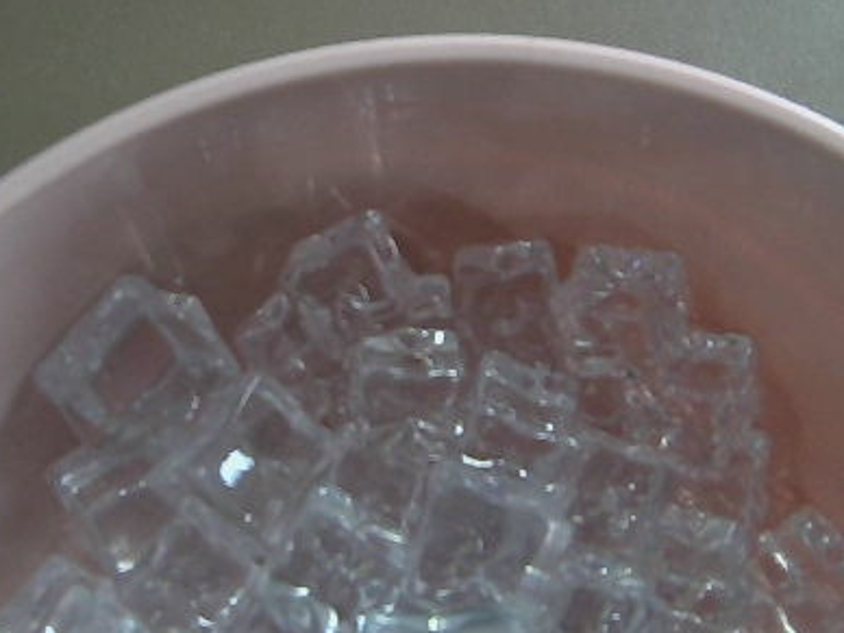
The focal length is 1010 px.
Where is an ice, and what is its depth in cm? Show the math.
Location: (138, 366)
Edges: (80, 435), (201, 307)
Apparent span = √((201 - 80)² + (435 - 307)²) = 176 px
True span ≈ 3.1 cm
Depth = focal length · true span / apparent span = 1010 · 3.1 / 176 = 17.8 cm
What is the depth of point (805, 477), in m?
0.187
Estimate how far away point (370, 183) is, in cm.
16.9
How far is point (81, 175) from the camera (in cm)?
12.8
